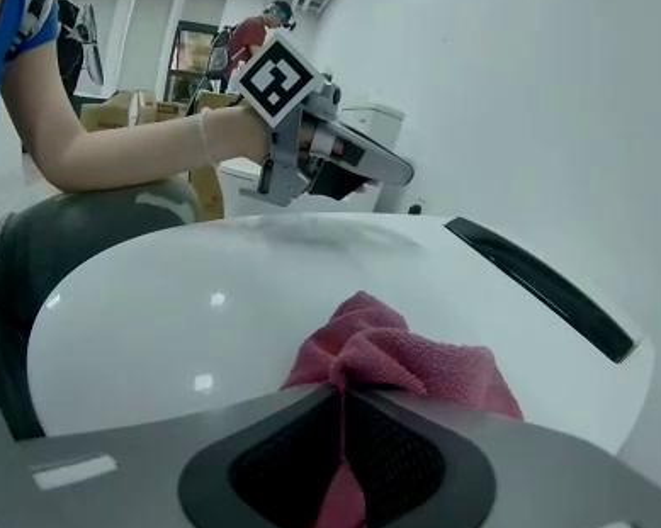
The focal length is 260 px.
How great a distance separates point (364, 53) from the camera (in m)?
1.388

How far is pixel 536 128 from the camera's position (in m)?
0.426

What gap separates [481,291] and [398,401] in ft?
0.658

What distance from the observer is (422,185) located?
81.7 cm

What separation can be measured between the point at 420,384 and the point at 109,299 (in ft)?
0.691

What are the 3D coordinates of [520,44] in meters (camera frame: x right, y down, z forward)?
(0.482, -0.563, 0.428)

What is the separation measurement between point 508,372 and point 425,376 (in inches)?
4.31

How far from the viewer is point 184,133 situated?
250 mm

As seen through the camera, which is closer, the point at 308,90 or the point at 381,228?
the point at 308,90

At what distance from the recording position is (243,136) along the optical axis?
24.9 cm

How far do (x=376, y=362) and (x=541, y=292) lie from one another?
257mm

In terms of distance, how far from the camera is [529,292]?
0.243 m

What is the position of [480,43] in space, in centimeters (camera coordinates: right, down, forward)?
(44.9, -67.6, 55.4)

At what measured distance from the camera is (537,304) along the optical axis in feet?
0.737

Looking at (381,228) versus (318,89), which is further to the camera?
(381,228)

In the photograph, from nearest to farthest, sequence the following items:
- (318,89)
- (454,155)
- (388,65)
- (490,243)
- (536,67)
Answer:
(318,89), (490,243), (536,67), (454,155), (388,65)

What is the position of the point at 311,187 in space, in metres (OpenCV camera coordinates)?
(-0.024, -0.094, 0.308)

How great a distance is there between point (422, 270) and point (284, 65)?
0.794 feet

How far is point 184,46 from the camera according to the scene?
3053 millimetres

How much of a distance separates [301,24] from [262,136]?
4.675 m

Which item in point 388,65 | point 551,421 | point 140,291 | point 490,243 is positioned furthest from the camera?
point 388,65

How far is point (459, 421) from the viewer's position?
6.6 cm

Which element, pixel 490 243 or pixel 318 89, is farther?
pixel 490 243
